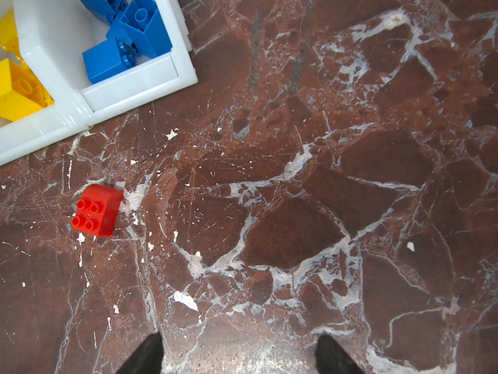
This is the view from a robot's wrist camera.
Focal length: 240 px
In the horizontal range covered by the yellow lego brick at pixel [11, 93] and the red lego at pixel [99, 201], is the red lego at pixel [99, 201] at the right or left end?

right

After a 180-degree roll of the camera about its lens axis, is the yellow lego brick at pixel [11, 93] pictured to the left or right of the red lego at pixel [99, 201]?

right

